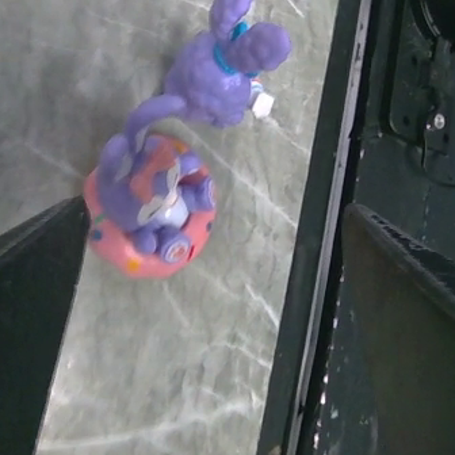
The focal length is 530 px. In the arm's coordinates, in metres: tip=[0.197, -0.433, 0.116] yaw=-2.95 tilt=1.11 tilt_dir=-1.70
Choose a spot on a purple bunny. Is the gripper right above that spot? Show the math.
Purple bunny: at (144, 197)
Spot straight below the gripper: (139, 216)
Gap right in the image ≈ -0.001 m
Gap up in the image ≈ 0.007 m
Image right, in the arm's axes = (cos(yaw), sin(yaw)) = (cos(-2.95), sin(-2.95)) = (-0.982, -0.190)
Image up, in the arm's axes = (-sin(yaw), cos(yaw)) = (0.190, -0.982)
Move = gap right * image right + gap up * image up = -0.001 * (-0.982, -0.190) + 0.007 * (0.190, -0.982) = (0.002, -0.007) m
New position = tip + move = (0.197, -0.433) + (0.002, -0.007) = (0.199, -0.440) m
Distance to move = sqrt(0.002^2 + (-0.007)^2) = 0.007 m
Lined up (within 0.02 m)? 0.007 < 0.02, so yes
